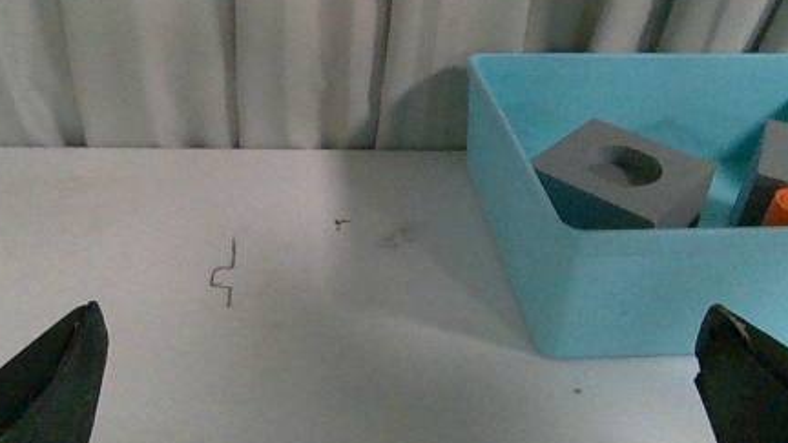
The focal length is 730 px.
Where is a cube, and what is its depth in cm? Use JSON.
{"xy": [610, 177], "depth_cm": 46.6}
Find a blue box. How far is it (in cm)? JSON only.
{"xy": [599, 294], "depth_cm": 40.5}
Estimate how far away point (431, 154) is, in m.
0.640
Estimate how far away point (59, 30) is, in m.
0.579
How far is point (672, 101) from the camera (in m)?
0.602
